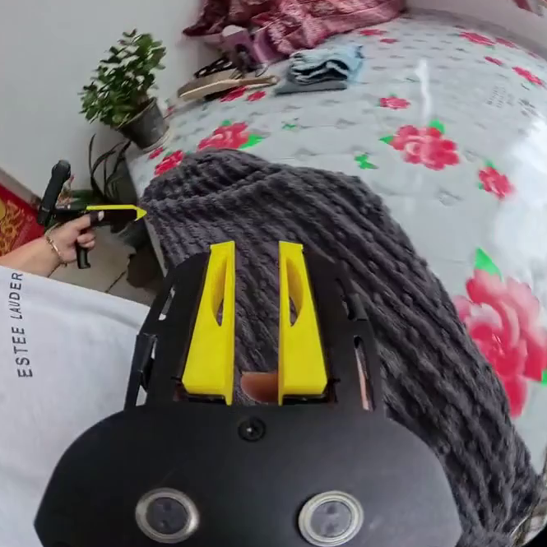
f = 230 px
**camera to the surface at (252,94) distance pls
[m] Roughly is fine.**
0.77 meters

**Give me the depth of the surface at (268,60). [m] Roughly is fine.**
0.84 meters

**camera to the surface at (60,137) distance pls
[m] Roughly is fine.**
0.84 meters

